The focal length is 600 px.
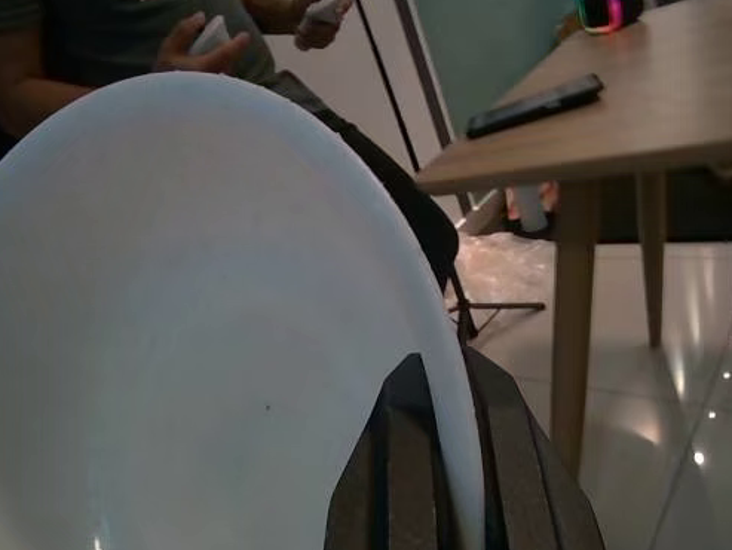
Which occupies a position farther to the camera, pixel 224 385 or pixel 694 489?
pixel 694 489

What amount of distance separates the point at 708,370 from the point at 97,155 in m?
1.31

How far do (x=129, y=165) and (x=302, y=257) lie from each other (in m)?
0.04

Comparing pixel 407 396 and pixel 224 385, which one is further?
pixel 224 385

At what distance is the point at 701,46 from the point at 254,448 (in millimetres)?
834

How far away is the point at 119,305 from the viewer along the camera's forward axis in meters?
0.15

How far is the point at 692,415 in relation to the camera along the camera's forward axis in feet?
3.61

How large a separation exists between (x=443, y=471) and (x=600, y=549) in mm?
19

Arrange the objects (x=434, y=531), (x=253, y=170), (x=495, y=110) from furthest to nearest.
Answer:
1. (x=495, y=110)
2. (x=253, y=170)
3. (x=434, y=531)

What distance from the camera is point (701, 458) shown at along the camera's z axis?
3.317 ft

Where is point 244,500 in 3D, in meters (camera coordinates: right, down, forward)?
(-0.027, 0.050, 0.132)

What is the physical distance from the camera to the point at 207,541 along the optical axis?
136 millimetres

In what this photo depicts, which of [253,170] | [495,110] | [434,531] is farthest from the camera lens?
[495,110]

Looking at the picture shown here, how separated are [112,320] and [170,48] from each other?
0.79 metres

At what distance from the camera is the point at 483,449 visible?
0.247 feet

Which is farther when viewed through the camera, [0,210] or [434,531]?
[0,210]

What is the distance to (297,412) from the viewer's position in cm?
12.7

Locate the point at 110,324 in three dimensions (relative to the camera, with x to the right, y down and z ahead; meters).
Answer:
(-0.063, 0.012, 0.148)

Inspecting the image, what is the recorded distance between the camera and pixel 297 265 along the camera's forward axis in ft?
0.41

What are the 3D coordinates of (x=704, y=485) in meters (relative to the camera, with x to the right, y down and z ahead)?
(0.550, 0.341, 0.962)

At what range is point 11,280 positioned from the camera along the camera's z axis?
0.14 meters

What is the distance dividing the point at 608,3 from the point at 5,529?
1120 mm

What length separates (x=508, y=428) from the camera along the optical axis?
0.253ft
